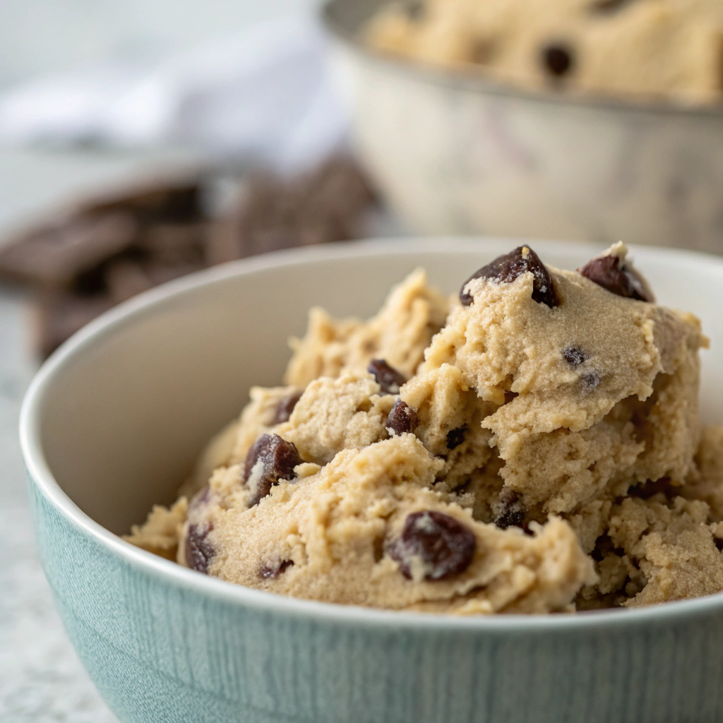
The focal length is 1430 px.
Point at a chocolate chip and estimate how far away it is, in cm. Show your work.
Pixel: (514, 271)
Edge pixels: (472, 274), (551, 277)
Size in the image = sqrt((551 - 472)^2 + (277 - 274)^2) = 79 px
Actual size ≈ 1.2 cm
Distance = focal length * actual size / size in the image = 1430 * 1.2 / 79 = 21.7 cm
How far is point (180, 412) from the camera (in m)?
0.26
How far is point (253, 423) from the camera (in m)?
0.23
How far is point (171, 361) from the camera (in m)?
0.26
